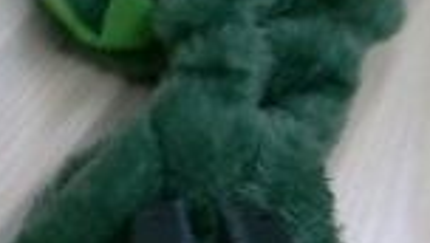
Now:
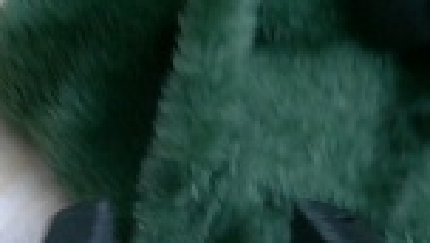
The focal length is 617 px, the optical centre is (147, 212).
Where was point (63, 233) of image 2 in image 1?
on the gripper
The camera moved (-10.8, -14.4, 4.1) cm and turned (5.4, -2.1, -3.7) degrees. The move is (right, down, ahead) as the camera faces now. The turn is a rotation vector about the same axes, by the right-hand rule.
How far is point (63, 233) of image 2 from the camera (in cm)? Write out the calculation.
Same point in image 1: it moves with the camera, so can't triangulate
Depth by eye ~ 8.9 cm
